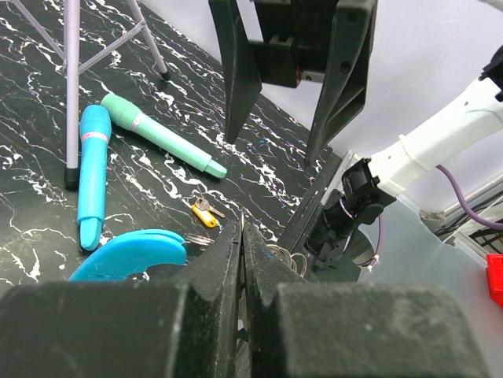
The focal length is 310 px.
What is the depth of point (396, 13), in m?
0.617
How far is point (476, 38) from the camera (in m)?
0.585
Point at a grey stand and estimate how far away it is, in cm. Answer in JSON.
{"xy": [68, 54], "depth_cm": 37.3}
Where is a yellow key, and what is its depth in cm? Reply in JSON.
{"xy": [205, 216], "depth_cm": 48.6}
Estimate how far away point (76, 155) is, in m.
0.410
